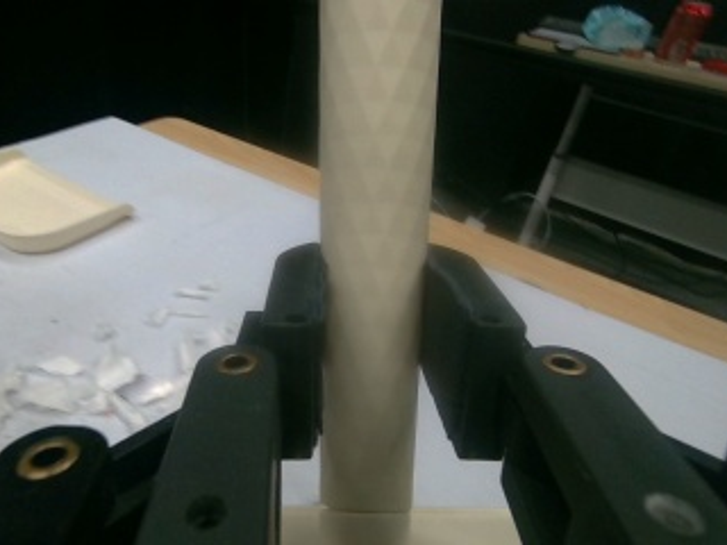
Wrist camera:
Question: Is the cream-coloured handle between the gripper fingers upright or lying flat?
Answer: Upright

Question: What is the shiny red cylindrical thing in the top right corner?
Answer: a drink can

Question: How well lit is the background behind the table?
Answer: The background is very dark, with few details visible.

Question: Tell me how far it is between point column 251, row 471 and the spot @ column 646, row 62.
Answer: ~123.4 centimetres

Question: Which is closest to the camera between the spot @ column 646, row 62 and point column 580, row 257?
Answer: The spot @ column 646, row 62

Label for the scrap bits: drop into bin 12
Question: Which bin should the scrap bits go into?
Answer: bin 12

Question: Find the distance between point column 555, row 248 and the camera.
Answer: ~171.6 centimetres

